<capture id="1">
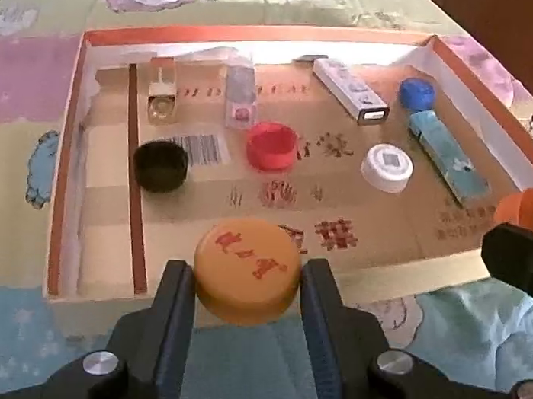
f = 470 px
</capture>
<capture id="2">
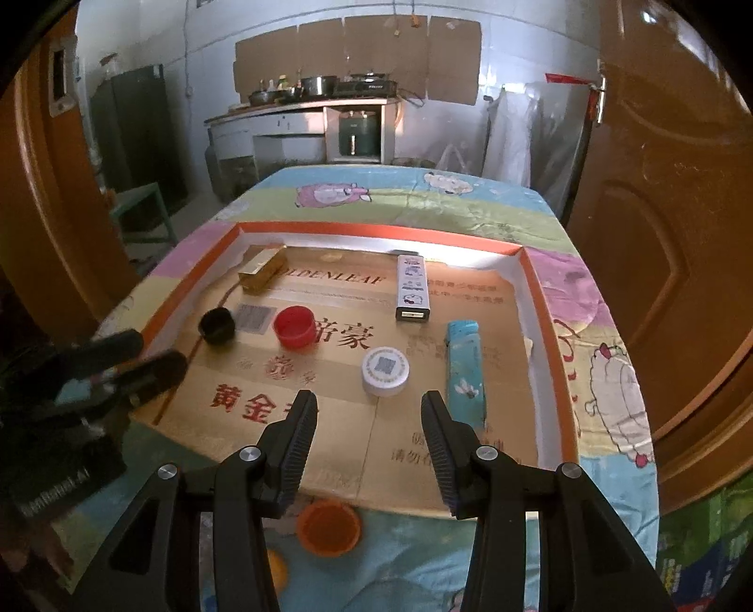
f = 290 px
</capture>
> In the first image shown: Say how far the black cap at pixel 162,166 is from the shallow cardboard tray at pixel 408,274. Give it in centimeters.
14 cm.
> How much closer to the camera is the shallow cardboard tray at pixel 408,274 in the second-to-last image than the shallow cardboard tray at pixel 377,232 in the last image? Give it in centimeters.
7 cm.
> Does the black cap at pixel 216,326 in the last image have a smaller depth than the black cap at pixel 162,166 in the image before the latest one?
Yes.
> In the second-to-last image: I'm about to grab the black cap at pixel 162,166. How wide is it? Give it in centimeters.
3 cm.
